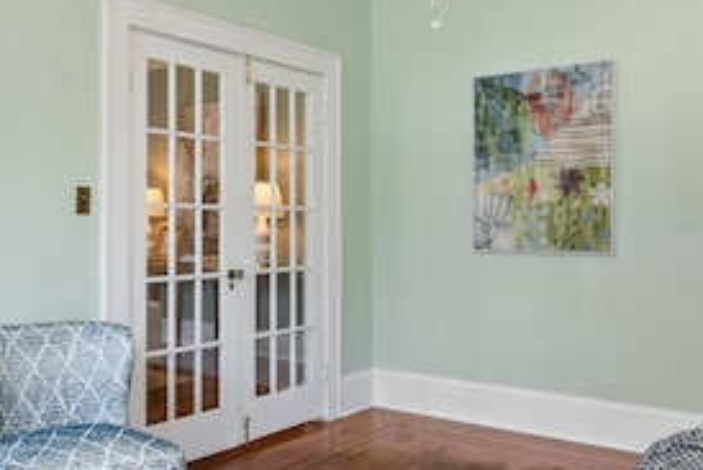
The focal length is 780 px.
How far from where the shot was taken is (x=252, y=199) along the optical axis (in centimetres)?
416

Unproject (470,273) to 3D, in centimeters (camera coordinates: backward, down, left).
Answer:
(-472, 24, -68)

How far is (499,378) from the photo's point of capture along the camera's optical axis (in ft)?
15.2

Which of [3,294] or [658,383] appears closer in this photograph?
[3,294]

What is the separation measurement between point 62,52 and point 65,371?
1308 mm

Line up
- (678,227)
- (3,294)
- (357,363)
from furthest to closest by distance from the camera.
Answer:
(357,363) → (678,227) → (3,294)

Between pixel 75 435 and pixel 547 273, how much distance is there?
2873 mm

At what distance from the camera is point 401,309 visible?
4.98 metres

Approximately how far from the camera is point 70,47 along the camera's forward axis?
313 centimetres

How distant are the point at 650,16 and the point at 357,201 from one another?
1836 millimetres

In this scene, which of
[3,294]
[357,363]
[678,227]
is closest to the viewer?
[3,294]

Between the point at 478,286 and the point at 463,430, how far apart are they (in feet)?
2.74

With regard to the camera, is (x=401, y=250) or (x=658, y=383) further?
(x=401, y=250)

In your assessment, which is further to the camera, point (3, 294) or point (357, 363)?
point (357, 363)

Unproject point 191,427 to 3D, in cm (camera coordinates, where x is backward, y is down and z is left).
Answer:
(-372, 95, 79)

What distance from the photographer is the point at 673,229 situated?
4.17 meters

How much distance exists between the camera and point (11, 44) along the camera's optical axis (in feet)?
9.53

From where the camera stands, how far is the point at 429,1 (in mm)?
4873

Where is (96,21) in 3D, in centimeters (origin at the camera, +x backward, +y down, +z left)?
(-324, -89, 108)

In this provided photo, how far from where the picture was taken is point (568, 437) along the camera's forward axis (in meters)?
4.39

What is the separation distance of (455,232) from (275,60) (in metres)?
1.46

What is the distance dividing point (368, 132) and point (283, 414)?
1.87 metres

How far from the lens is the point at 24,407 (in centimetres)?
255
